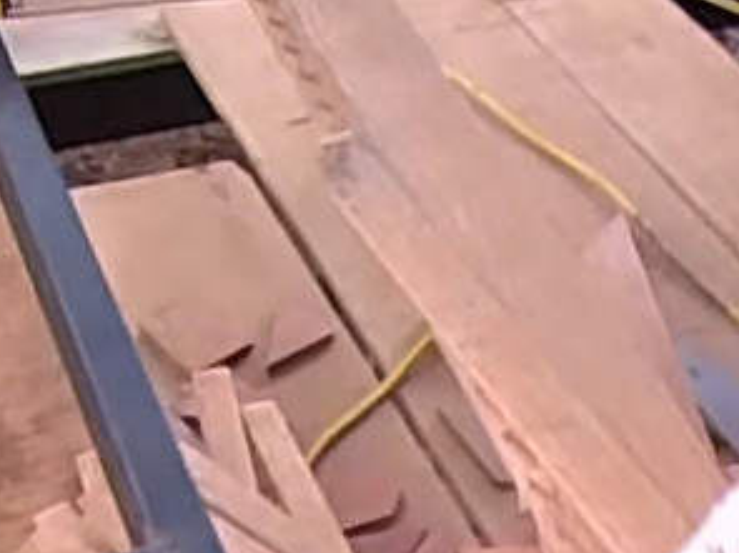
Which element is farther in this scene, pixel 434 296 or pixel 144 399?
pixel 144 399

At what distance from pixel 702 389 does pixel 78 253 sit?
63.1cm

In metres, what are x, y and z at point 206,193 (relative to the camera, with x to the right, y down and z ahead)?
(-0.155, -0.079, 1.414)

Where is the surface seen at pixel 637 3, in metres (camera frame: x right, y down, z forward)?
(0.311, -0.318, 1.753)

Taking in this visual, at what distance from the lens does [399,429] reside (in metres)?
1.209

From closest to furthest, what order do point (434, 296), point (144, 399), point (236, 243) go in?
point (434, 296), point (144, 399), point (236, 243)

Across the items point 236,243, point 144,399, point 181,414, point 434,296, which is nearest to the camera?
point 434,296

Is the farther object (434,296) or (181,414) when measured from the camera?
(181,414)

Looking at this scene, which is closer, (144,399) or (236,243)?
(144,399)

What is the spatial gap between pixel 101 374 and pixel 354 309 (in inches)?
23.32

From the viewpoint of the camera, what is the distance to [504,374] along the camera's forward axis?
1.911ft

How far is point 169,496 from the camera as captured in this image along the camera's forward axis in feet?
2.235

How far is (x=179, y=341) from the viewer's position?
1.269 metres

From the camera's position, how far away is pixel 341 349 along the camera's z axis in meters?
1.280

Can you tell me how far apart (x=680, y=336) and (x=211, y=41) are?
25.48 inches

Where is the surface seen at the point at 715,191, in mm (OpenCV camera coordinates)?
(343, -85, 1502)

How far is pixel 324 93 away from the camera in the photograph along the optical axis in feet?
2.417

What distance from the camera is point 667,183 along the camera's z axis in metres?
1.503

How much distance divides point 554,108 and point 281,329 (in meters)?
0.460

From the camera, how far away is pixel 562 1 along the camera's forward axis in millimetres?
1725

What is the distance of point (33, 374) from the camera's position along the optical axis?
1255 millimetres

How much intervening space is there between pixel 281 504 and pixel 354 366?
0.175 m

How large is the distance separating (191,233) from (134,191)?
0.246 ft
